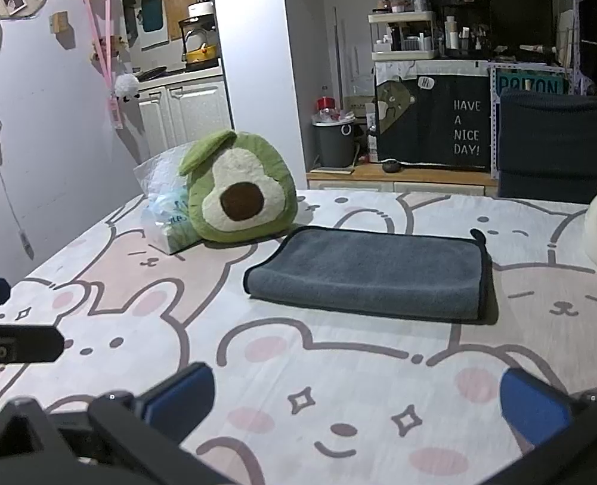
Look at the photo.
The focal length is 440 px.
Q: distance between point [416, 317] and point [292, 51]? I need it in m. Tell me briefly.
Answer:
I'd say 2.082 m.
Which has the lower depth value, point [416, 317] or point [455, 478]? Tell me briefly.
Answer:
Pretty sure it's point [455, 478].
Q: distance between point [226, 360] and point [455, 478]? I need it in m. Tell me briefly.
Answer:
I get 0.272 m.
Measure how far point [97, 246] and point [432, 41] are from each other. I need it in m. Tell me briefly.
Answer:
My estimate is 1.929 m.
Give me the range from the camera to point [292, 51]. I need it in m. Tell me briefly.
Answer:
It's about 2.236 m away.
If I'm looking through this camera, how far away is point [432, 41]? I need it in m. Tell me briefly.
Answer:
I'd say 2.043 m.
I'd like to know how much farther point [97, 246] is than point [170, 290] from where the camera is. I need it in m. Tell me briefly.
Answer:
Looks like 0.188 m.
